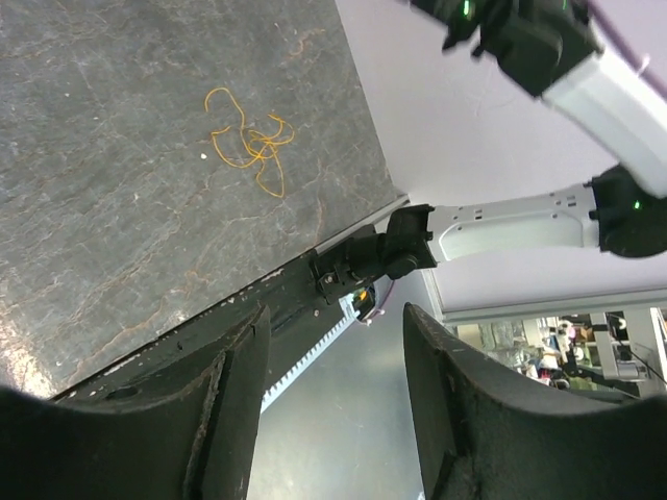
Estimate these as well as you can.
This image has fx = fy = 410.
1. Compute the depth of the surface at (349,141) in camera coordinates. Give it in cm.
72.3 centimetres
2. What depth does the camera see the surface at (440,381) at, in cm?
9.0 centimetres
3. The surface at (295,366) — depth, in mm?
500 millimetres
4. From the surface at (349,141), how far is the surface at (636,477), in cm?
71.9 centimetres
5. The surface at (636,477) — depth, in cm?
3.7 centimetres
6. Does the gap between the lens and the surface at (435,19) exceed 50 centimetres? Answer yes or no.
no
